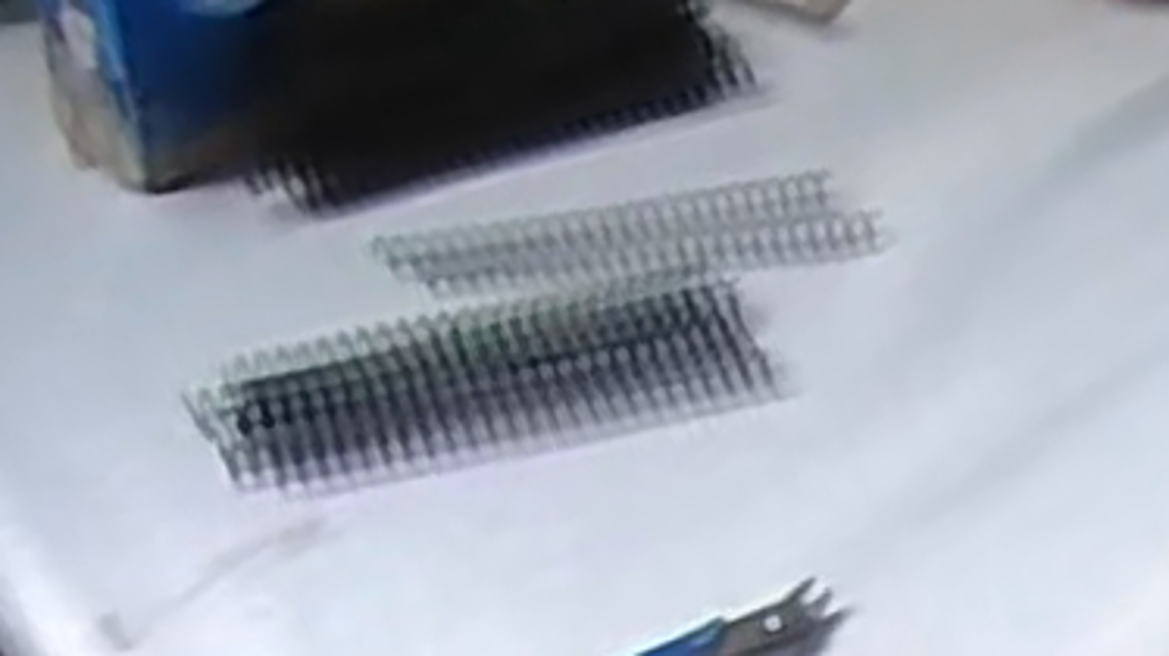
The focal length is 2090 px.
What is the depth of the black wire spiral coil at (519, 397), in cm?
63.9
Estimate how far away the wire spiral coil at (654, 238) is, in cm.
68.2
